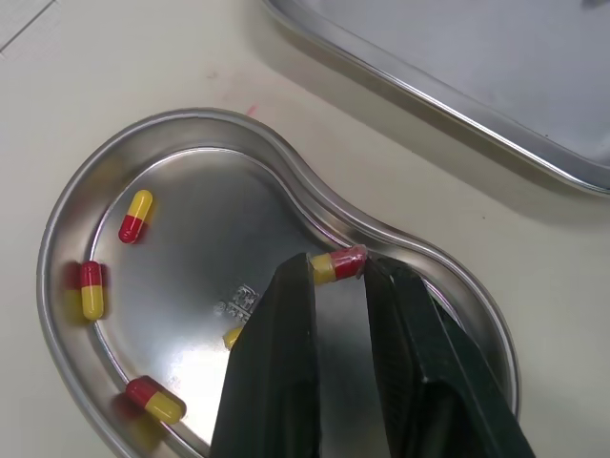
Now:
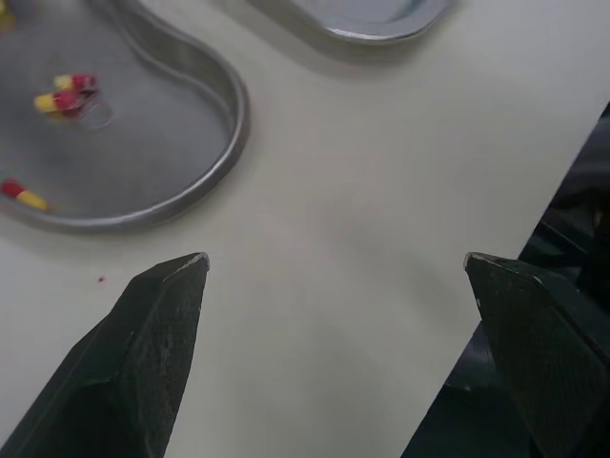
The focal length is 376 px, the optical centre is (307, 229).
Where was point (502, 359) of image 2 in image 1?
on the gripper
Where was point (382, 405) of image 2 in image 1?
out of view
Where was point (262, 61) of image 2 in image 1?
[475, 203]
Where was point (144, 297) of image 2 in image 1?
on the gripper
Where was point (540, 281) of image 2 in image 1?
on the gripper
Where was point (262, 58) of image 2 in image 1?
[475, 199]
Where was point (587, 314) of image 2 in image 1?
on the gripper
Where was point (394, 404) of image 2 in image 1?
out of view
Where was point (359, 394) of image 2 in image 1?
out of view
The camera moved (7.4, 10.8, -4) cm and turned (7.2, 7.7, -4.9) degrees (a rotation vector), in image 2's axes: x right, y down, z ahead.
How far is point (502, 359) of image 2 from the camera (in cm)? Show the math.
Match in image 1: it moves with the camera, so can't triangulate
Estimated depth ≈ 8.3 cm
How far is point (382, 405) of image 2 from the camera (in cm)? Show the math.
Match in image 1: out of view, so can't triangulate
Estimated depth ≈ 15.2 cm
